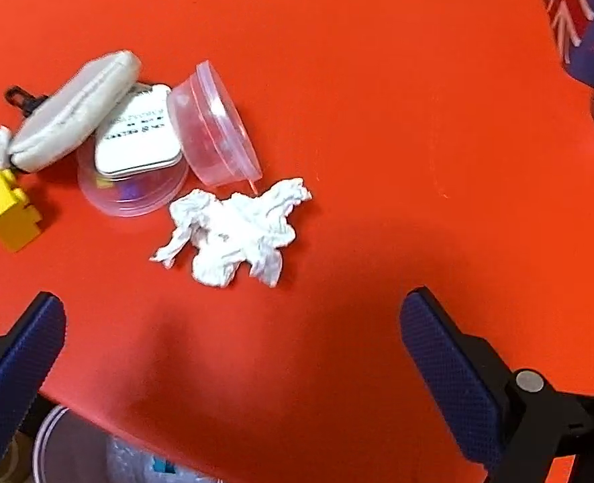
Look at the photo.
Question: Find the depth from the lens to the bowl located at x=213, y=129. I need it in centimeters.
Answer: Somewhere near 16.2 centimeters.

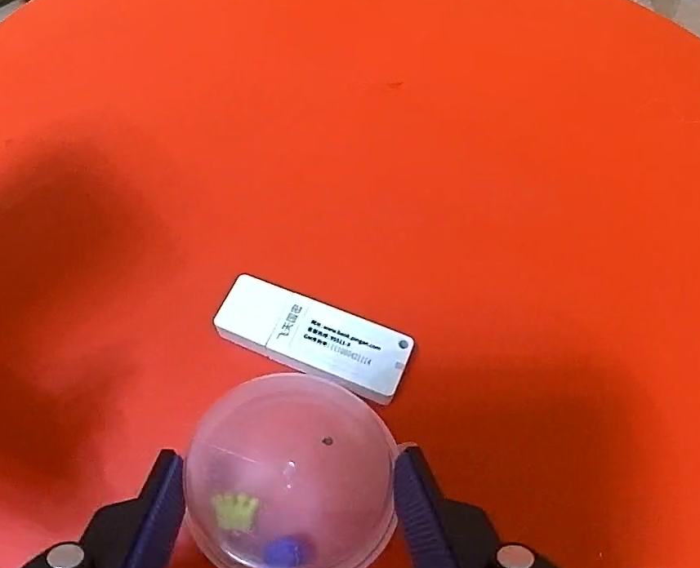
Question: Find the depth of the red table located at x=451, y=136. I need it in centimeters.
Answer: Somewhere near 20.1 centimeters.

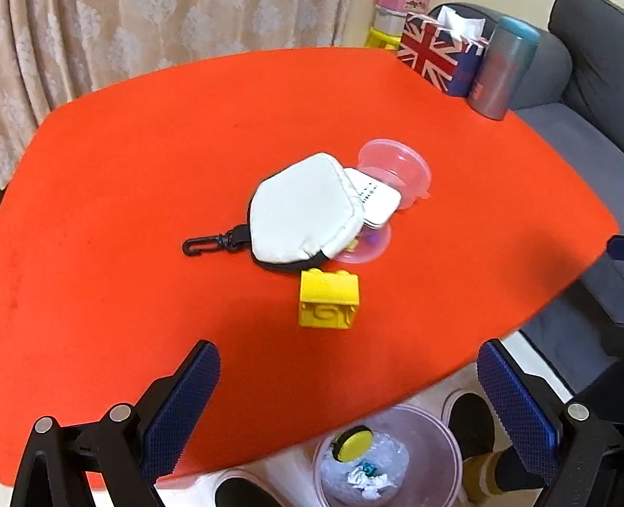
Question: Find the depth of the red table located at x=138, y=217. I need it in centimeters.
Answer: Somewhere near 23.2 centimeters.

